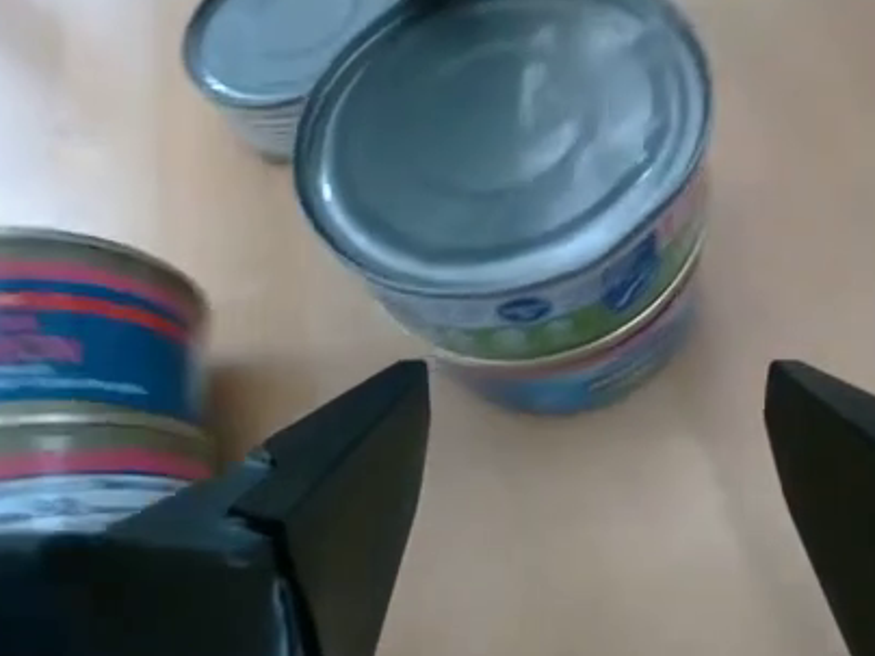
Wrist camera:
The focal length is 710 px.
what's the forward distance to the silver lid at [505, 96] from the fingertips along the gripper's axis 56 mm along the approach axis.
Is the silver lid at [505, 96] right of the gripper or left of it? Pretty sure it's left.
